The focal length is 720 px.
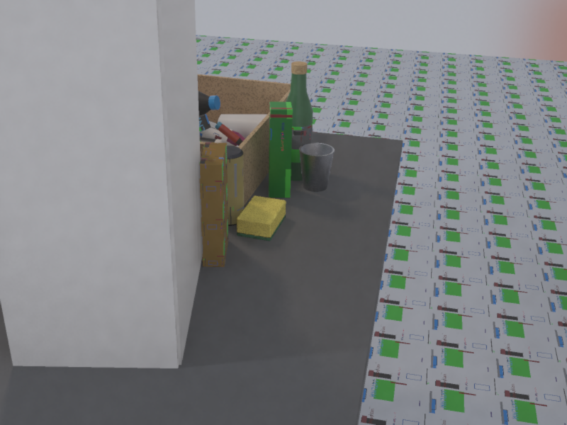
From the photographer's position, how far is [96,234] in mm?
827

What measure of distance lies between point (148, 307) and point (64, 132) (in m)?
0.238

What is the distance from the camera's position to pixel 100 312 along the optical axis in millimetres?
877

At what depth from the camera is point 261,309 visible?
103.7 centimetres

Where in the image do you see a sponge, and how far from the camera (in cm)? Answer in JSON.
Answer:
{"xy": [261, 218], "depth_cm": 121.3}

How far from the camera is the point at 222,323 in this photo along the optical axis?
3.297 ft

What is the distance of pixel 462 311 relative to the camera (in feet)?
8.166

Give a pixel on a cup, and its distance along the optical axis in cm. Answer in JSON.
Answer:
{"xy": [315, 166], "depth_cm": 135.8}

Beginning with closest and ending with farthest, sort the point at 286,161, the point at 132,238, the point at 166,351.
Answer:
the point at 132,238, the point at 166,351, the point at 286,161

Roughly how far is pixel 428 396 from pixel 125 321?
1425 millimetres

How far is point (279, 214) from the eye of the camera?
124.7 cm

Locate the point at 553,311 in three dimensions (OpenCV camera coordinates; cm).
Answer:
(94.4, 34.5, 250.1)

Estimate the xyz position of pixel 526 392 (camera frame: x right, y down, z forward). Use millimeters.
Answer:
(720, 535, 2123)

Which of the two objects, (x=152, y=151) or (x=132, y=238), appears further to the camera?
(x=132, y=238)

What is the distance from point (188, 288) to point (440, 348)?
1497mm

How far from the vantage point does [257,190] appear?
1.389 m

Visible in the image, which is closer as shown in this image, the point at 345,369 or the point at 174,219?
the point at 174,219

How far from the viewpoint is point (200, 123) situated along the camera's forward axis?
1.376 meters

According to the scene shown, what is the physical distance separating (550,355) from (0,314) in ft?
5.941

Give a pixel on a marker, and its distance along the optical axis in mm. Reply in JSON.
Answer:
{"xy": [228, 133], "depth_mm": 1468}

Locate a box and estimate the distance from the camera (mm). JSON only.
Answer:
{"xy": [214, 204], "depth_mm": 1086}
